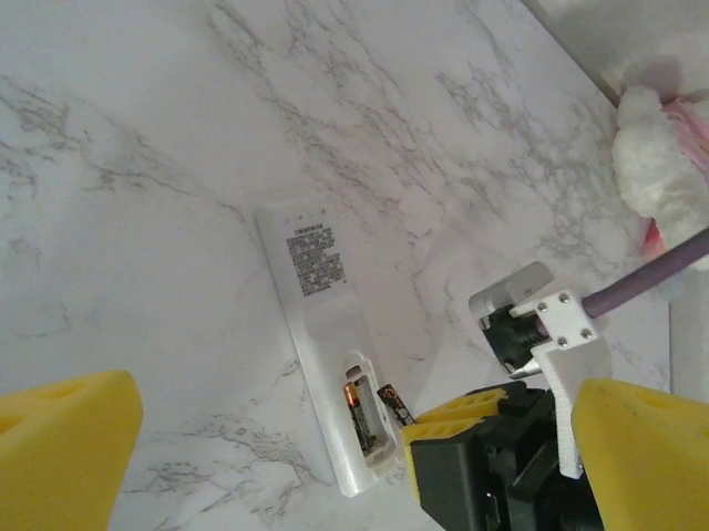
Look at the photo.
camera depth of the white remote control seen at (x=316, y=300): 251mm.
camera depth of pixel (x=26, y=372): 181mm.
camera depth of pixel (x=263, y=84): 266mm.
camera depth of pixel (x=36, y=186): 190mm.
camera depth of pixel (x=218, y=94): 247mm.
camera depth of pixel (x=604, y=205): 555mm.
